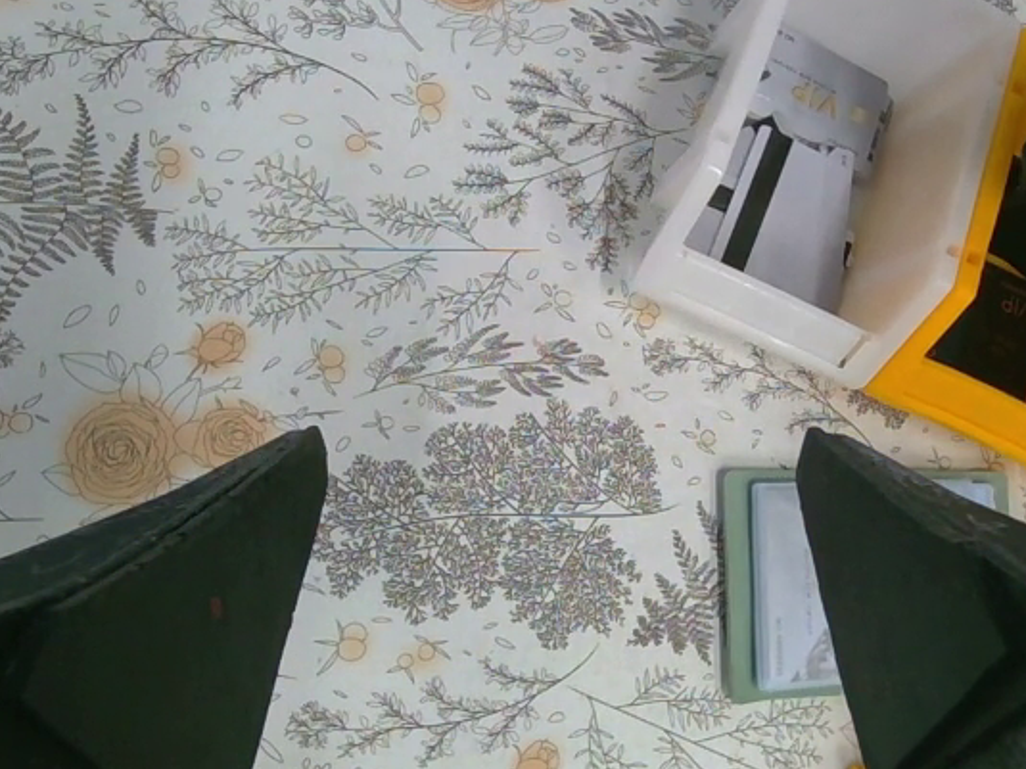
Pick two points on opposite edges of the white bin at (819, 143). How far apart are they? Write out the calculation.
Actual span ≈ 12.3 cm
Edge pixels: (712, 97), (971, 209)
Span in the image = √((971 - 712)² + (209 - 97)²) = 282 px
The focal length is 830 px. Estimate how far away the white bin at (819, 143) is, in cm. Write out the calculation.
Distance = focal length · actual span / span in the image = 830 · 12.3 / 282 = 36.2 cm
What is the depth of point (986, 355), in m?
0.430
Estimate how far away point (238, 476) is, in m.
0.114
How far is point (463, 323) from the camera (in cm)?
36.9
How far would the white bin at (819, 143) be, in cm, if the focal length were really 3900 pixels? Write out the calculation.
Distance = focal length · actual span / span in the image = 3900 · 12.3 / 282 = 170.1 cm
